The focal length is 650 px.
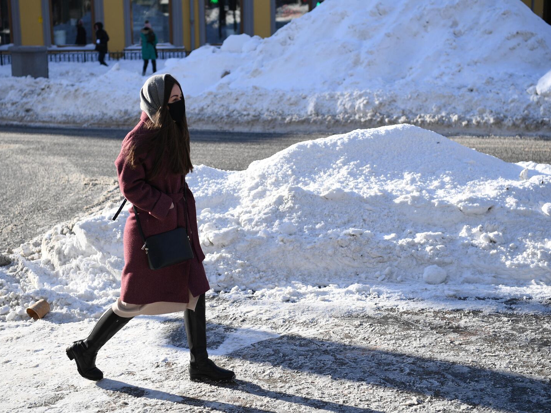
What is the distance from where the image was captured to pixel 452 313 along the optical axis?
4.47 m

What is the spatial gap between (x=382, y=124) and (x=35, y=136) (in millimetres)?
7174

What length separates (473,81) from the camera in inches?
566

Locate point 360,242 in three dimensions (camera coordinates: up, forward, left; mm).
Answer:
(-295, 5346, -702)

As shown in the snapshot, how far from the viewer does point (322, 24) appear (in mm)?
17513

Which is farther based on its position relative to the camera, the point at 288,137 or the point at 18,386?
the point at 288,137

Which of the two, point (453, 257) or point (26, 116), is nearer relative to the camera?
point (453, 257)

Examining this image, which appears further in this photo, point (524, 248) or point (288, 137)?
point (288, 137)

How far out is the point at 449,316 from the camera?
4.42 m

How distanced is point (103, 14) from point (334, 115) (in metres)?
16.5

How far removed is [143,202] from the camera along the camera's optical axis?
3365mm

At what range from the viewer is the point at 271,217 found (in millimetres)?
5660

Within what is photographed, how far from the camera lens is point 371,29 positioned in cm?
1690

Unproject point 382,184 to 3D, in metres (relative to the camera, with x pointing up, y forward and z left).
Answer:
(0.22, 6.37, -1.05)

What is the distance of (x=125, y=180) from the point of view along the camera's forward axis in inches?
134

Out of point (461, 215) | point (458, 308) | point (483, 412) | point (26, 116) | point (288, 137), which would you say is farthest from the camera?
point (26, 116)

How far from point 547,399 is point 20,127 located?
45.9 feet

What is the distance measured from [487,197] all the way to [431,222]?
629mm

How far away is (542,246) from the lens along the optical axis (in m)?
5.19

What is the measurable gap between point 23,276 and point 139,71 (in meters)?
19.4

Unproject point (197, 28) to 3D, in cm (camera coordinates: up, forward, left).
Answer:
(780, 2848, 342)

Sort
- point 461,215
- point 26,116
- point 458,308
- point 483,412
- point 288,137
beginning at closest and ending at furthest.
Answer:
1. point 483,412
2. point 458,308
3. point 461,215
4. point 288,137
5. point 26,116

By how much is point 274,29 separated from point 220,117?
1471 centimetres
